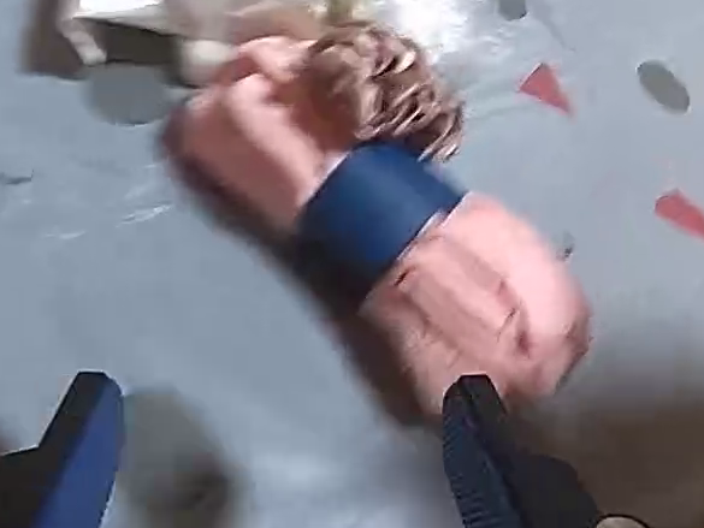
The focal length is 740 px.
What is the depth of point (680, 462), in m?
0.20
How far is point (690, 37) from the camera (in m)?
0.36
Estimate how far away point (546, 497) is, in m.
0.08
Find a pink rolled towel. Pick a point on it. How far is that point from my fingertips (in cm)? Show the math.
Where the fingertips would meet: at (278, 387), depth ≈ 13.1 cm
Pink rolled towel: at (386, 223), depth ≈ 19.1 cm
Ahead = object depth - fingertip depth = 19.1 - 13.1 = 6.0 cm
Right of the fingertips ≈ 2.8 cm
Down from the fingertips ≈ -2.7 cm
Total distance = sqrt(ahead^2 + right^2 + down^2) = sqrt(6.0^2 + 2.8^2 + (-2.7)^2) = 7.2 cm
